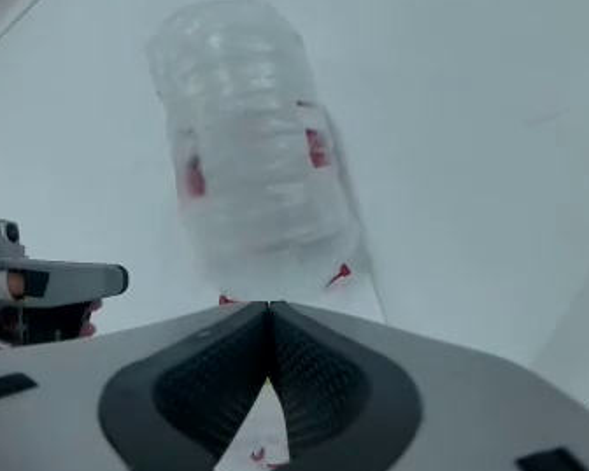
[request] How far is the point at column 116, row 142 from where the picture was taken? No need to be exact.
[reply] 611 mm.
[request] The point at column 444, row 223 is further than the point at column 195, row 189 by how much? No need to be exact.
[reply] 184 mm.
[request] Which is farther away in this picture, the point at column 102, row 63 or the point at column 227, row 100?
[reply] The point at column 102, row 63.
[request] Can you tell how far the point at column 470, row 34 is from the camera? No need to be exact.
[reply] 437 mm.
